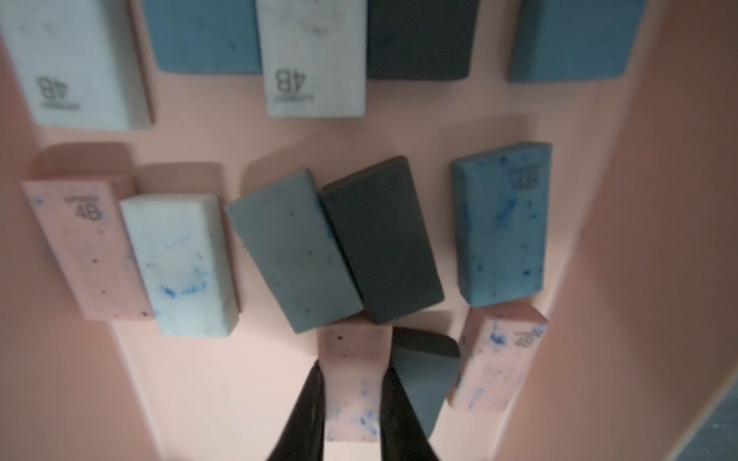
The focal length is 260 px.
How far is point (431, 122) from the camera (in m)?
0.075
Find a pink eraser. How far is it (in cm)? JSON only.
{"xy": [75, 207], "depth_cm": 7.4}
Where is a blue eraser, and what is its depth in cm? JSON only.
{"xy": [501, 179], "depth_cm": 7.2}
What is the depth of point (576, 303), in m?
0.093
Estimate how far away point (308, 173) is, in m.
0.070
